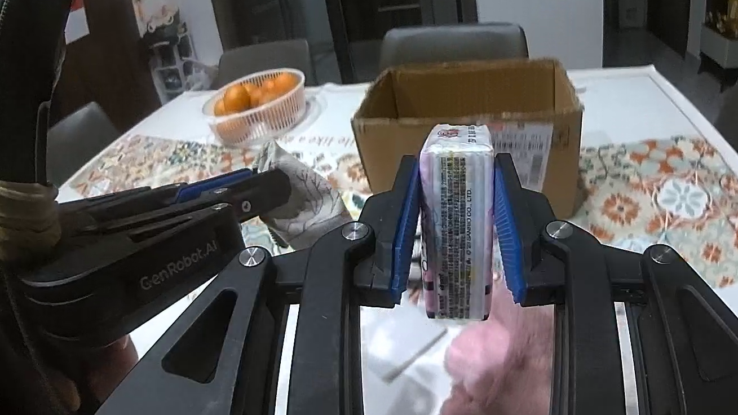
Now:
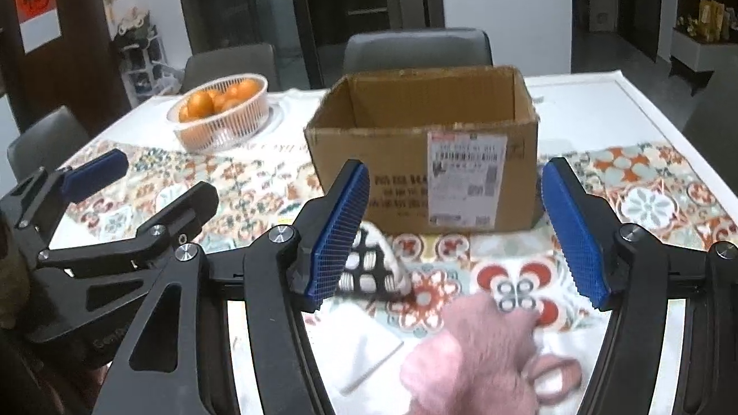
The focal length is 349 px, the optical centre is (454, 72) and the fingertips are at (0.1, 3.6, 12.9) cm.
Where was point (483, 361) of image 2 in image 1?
[530, 344]
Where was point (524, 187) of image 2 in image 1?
[568, 175]
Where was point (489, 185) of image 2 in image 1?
[533, 174]
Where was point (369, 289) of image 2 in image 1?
[414, 277]
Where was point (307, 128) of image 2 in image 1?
[354, 119]
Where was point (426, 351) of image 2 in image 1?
[472, 336]
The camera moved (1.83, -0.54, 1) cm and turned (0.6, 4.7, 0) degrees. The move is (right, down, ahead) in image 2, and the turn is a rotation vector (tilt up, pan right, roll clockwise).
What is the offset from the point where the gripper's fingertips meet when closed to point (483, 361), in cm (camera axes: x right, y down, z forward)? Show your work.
Same point in image 1: (530, 344)
Lens distortion: too large to triangulate
Estimated depth ≈ 17.4 cm
Right of the camera ≈ 2.0 cm
Down from the camera ≈ 19.4 cm
Offset = (right, down, depth) - fingertips = (2.0, 19.4, 17.4) - (0.1, 3.6, 12.9) = (1.9, 15.8, 4.5) cm
If I closed now, would that point be between the fingertips? no
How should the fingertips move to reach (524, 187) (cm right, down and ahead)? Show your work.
Same point in image 1: (568, 175)
Lens distortion: too large to triangulate
Estimated depth ≈ 33.5 cm
Right of the camera ≈ 7.1 cm
Down from the camera ≈ 11.6 cm
Offset = (right, down, depth) - fingertips = (7.1, 11.6, 33.5) - (0.1, 3.6, 12.9) = (7.0, 8.0, 20.6) cm
If I closed now, would that point be between the fingertips? no
